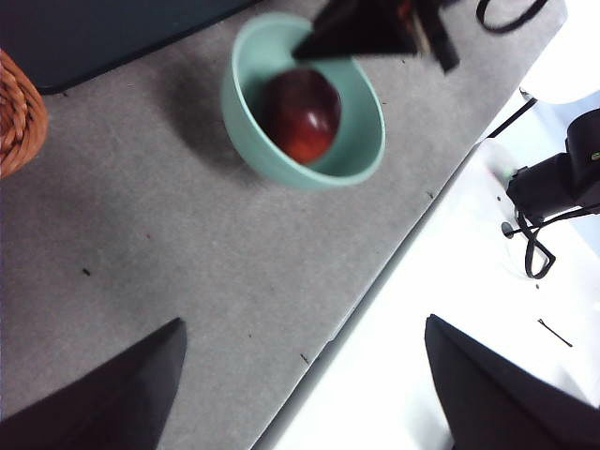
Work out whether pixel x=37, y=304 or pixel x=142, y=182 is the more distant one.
pixel x=142, y=182
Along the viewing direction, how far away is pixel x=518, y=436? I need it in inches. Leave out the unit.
3.0
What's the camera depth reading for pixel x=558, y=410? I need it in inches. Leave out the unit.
2.9
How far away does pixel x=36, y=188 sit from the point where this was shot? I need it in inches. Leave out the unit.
10.3
